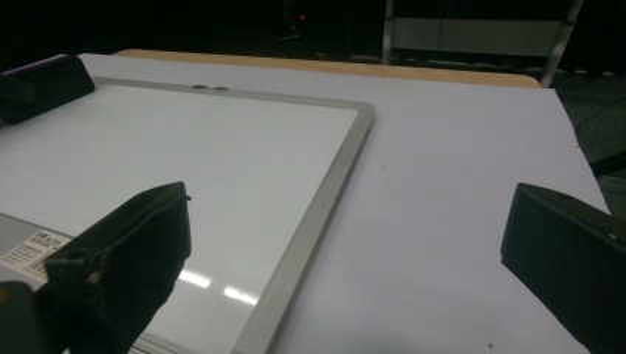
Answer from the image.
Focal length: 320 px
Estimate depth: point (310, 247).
21cm
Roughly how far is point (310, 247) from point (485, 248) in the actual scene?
11cm
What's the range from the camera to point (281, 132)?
32cm
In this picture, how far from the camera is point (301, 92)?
41cm
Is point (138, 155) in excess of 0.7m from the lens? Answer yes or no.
No
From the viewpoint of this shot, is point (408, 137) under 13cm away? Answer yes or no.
No
